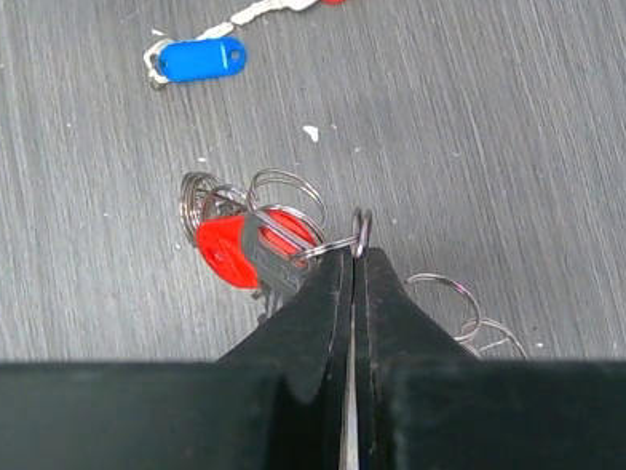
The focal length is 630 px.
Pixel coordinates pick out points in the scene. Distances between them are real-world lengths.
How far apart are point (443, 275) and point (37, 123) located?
0.242m

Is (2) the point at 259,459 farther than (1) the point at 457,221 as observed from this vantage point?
No

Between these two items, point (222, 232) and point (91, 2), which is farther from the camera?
point (91, 2)

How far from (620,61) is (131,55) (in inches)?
11.11

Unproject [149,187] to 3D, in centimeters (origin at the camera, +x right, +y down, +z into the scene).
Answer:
(-9.0, -2.7, 35.5)

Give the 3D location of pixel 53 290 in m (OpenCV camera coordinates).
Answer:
(-0.140, 0.029, 0.355)

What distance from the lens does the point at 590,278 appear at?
1.109 feet

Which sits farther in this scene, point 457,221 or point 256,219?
point 457,221

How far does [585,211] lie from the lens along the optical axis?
1.116ft

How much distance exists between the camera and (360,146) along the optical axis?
13.76 inches

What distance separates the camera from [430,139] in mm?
347

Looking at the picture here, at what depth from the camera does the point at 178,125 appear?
0.356 m

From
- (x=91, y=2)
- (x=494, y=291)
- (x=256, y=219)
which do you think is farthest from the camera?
(x=91, y=2)

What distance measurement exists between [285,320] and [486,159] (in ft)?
0.892

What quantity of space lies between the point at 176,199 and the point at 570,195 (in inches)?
8.67

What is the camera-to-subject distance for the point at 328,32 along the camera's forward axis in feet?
1.162

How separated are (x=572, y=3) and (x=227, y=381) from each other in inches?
14.82

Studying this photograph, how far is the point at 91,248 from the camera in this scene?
1.164 ft

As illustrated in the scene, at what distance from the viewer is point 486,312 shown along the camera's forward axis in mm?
341

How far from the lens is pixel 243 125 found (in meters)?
0.354

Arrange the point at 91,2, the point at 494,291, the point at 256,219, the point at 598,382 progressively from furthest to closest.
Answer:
the point at 91,2 → the point at 494,291 → the point at 256,219 → the point at 598,382

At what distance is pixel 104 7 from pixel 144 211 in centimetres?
12.2

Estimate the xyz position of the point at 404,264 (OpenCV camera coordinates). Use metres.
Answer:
(0.051, 0.016, 0.345)
